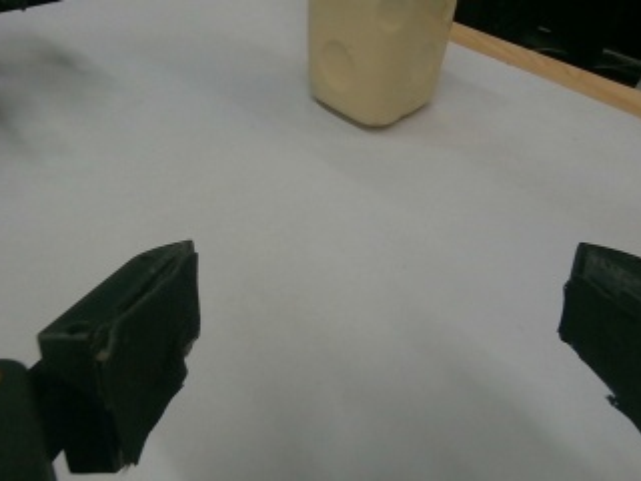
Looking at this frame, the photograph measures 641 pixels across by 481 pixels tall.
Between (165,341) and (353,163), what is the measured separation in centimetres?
23.4

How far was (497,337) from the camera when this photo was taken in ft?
0.67

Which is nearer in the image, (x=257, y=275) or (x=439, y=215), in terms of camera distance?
(x=257, y=275)

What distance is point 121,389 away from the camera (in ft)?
0.21

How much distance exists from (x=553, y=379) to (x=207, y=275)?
0.17m

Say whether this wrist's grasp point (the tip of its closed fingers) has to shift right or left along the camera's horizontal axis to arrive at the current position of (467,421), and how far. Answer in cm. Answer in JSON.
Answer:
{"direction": "right", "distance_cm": 4.8}

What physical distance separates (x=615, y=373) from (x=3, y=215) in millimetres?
297

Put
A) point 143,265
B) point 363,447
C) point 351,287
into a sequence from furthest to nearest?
1. point 351,287
2. point 363,447
3. point 143,265

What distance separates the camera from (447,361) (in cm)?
19.6

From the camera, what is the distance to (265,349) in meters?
0.20

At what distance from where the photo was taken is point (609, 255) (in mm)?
79

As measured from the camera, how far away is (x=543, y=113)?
1.126ft

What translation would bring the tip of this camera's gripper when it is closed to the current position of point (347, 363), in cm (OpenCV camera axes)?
(-0.1, 4.9, 8.3)

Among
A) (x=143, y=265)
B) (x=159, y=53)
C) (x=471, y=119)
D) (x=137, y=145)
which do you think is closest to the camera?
(x=143, y=265)

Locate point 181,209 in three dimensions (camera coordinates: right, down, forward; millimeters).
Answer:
(-82, -18, 260)

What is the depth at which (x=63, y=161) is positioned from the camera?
287mm

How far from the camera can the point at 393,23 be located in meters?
0.26

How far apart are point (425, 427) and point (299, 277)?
0.09 meters

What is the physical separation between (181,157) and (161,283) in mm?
237

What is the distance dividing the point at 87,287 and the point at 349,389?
139 millimetres

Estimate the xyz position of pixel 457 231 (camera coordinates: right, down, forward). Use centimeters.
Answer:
(8.0, -0.5, 25.2)

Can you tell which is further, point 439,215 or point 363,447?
point 439,215

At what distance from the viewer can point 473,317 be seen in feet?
0.70

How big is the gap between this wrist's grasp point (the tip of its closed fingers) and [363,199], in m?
0.16

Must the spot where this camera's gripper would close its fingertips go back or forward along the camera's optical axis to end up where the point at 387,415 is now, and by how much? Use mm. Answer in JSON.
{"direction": "forward", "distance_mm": 68}

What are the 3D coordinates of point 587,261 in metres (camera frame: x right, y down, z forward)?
(0.052, 0.004, 0.082)

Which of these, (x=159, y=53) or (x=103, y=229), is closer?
(x=103, y=229)
